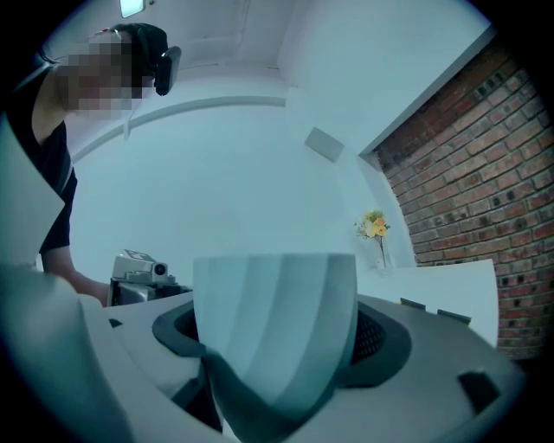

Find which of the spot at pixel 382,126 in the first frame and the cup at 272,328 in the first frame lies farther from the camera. The spot at pixel 382,126 in the first frame
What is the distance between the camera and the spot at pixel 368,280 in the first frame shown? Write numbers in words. Fifty-one centimetres
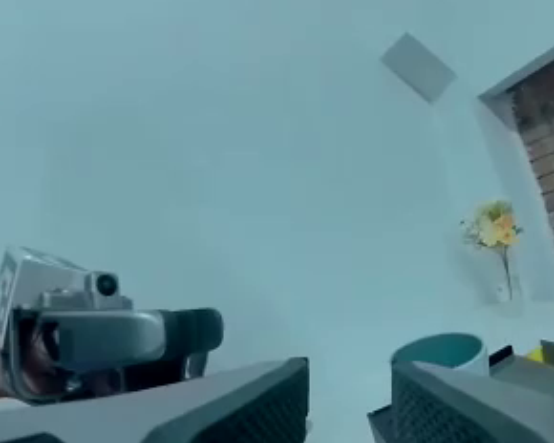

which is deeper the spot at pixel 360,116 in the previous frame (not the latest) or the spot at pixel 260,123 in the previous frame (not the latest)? The spot at pixel 260,123 in the previous frame (not the latest)
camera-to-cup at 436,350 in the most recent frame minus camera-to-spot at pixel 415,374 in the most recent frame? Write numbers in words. Thirteen centimetres
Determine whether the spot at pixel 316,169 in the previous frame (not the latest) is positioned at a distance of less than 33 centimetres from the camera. No
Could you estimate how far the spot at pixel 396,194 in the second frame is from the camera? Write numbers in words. Seventy-two centimetres
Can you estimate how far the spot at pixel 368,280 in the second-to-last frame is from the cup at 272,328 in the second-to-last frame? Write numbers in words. Sixty-six centimetres
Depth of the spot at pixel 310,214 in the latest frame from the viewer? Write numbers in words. Sixty-six centimetres
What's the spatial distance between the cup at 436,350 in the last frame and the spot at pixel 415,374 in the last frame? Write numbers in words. Sixteen centimetres
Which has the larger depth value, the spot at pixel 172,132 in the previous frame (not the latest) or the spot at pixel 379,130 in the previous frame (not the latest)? The spot at pixel 172,132 in the previous frame (not the latest)
